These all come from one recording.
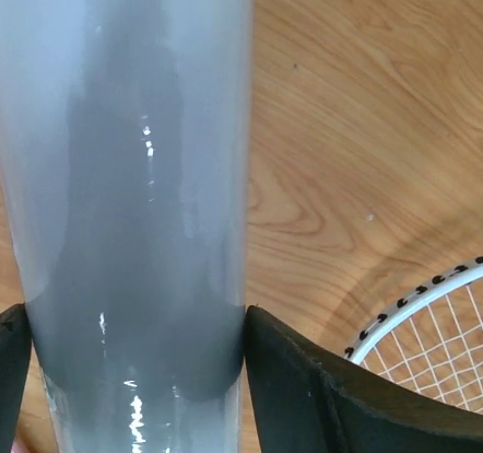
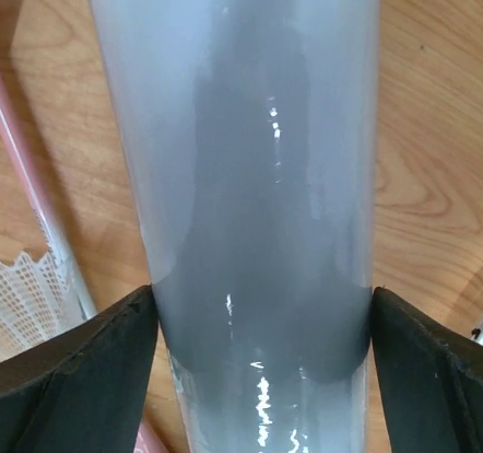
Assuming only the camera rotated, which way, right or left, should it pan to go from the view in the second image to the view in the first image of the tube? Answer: Right
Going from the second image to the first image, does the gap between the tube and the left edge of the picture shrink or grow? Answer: Shrink
